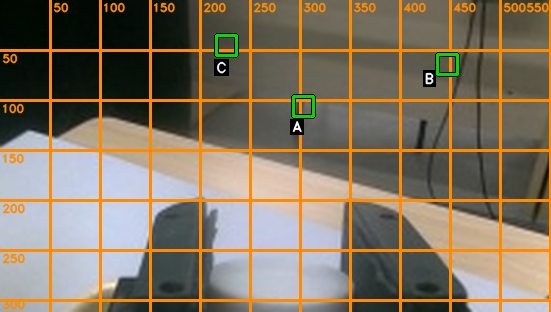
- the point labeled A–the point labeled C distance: 0.55 m
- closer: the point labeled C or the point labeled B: the point labeled B
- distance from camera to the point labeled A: 2.22 m
